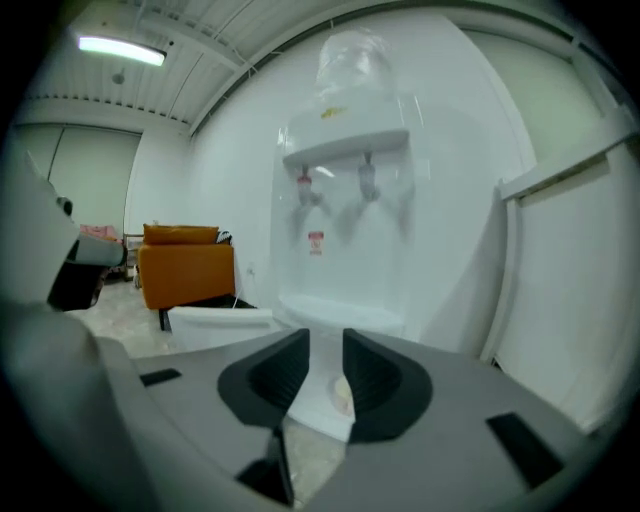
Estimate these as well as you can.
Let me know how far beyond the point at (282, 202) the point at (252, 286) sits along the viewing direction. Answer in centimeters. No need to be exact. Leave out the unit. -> 72
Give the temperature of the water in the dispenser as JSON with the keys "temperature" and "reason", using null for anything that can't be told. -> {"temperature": null, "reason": "The water's temperature can't be told from a photo."}
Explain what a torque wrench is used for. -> A torque wrench is used to tighten bolts or nuts to a specific torque.
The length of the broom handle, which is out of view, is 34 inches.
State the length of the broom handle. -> 34 inches
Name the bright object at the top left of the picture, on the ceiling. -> A ceiling light
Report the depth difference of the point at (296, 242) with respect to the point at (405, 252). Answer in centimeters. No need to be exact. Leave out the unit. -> 10
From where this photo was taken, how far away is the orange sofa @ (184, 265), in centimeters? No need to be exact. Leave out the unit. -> 81
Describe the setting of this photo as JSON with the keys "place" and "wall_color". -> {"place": "indoor room", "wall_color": "white"}
